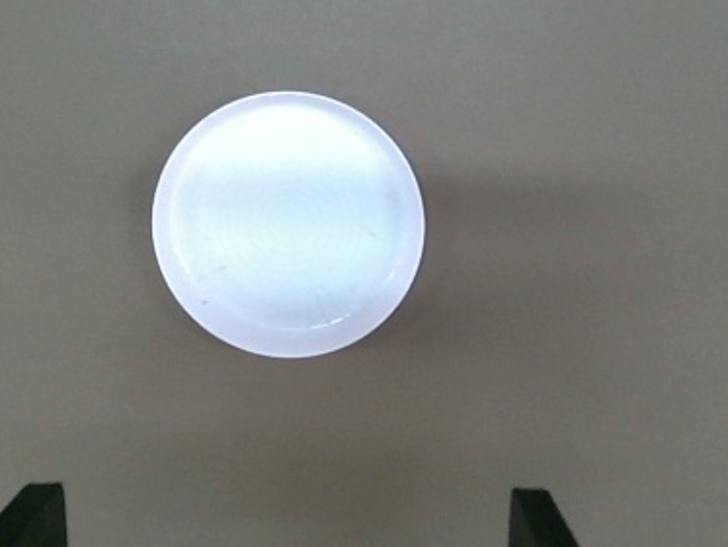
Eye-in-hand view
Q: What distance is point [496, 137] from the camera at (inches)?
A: 20.3 in
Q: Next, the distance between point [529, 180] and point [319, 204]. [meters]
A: 0.147 m
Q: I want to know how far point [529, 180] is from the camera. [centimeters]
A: 52.4 cm
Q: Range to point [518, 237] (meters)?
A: 0.534 m
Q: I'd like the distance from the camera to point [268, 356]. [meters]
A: 0.538 m
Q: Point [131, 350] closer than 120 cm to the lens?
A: yep
